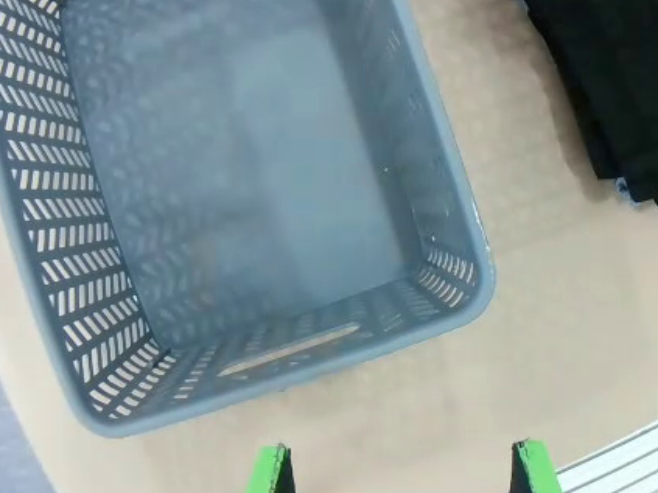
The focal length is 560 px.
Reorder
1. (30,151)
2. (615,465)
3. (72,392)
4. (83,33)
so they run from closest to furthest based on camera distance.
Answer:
(72,392) < (30,151) < (83,33) < (615,465)

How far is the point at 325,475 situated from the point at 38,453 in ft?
0.777

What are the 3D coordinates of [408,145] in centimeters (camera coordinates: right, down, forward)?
(4.5, -5.9, 32.2)

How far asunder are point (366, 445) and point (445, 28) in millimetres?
305

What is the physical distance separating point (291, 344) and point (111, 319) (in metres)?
0.118

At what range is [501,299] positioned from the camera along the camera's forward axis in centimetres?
38.4

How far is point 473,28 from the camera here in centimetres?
37.1

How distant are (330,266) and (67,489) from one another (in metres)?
0.284

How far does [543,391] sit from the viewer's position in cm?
38.8

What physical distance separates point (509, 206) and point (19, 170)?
1.027ft

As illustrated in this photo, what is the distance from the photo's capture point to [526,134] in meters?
0.375

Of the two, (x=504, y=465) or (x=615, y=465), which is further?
(x=615, y=465)

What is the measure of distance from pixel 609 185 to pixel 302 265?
23.0cm

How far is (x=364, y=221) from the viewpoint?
0.378 m

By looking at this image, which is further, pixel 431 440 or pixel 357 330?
pixel 431 440

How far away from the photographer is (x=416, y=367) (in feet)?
1.271

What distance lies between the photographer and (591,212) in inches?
14.90

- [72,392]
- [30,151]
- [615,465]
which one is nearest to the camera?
[72,392]

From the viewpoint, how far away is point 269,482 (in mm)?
122

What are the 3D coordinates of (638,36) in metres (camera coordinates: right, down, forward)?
(0.187, -0.135, 0.295)

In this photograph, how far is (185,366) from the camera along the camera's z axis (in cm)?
34.1

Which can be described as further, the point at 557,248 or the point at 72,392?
the point at 557,248

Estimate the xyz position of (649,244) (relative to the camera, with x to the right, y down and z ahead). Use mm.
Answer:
(242, -5, 380)
